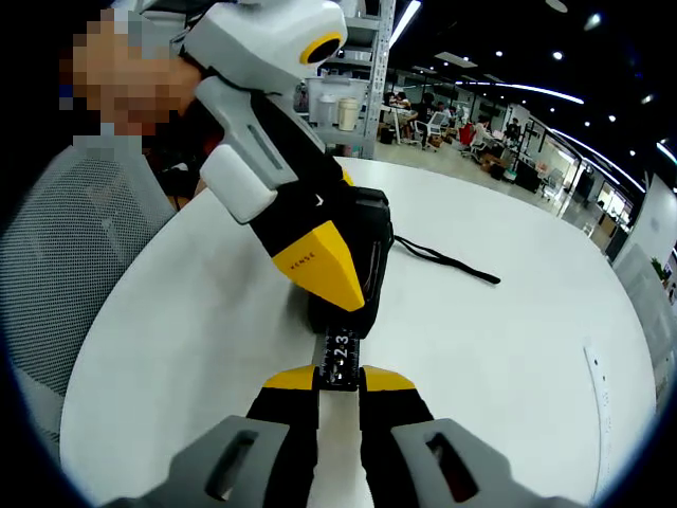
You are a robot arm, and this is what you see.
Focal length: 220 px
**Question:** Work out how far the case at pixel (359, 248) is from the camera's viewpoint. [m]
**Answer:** 0.124 m or so.

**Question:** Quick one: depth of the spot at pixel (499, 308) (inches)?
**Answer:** Around 7.3 in.

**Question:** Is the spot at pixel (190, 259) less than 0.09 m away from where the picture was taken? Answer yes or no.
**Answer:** no

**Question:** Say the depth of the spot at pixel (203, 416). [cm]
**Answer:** Somewhere near 9.8 cm.

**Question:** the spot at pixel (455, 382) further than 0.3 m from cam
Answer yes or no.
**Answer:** no

